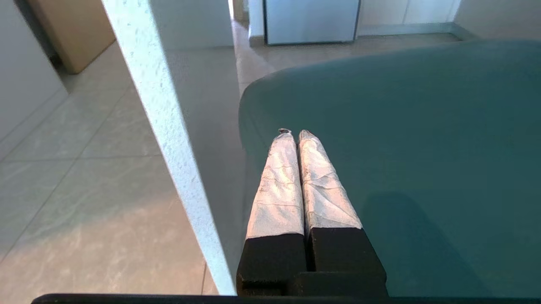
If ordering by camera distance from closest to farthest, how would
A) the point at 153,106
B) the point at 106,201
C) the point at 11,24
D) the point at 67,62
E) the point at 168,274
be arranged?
the point at 153,106 < the point at 168,274 < the point at 106,201 < the point at 11,24 < the point at 67,62

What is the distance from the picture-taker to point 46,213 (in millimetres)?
932

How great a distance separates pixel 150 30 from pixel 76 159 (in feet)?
3.79

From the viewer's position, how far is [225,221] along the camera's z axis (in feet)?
1.87

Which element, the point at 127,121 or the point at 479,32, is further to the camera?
the point at 479,32

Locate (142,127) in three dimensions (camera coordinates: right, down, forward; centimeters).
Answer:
(-61.9, -12.9, 129.6)

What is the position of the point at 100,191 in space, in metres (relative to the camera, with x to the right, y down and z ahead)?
(-0.638, 0.137, 1.004)

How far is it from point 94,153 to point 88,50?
41.90 inches

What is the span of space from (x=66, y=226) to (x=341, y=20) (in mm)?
1885

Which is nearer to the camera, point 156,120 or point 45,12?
point 156,120

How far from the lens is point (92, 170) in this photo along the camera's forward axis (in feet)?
3.56

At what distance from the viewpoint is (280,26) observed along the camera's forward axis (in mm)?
1851

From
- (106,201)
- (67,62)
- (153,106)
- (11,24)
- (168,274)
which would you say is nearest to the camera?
(153,106)

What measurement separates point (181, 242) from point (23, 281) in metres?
0.43

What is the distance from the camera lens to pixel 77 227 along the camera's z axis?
88.3 cm

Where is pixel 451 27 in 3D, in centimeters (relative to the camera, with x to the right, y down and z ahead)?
(129.0, -91.5, 195.7)

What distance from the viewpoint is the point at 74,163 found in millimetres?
1121

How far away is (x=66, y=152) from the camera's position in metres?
1.17

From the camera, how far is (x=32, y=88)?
4.215 ft

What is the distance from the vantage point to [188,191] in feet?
1.33

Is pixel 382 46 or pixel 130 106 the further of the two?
pixel 382 46

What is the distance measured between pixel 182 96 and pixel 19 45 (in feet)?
4.76

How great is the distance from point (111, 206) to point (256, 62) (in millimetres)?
1240
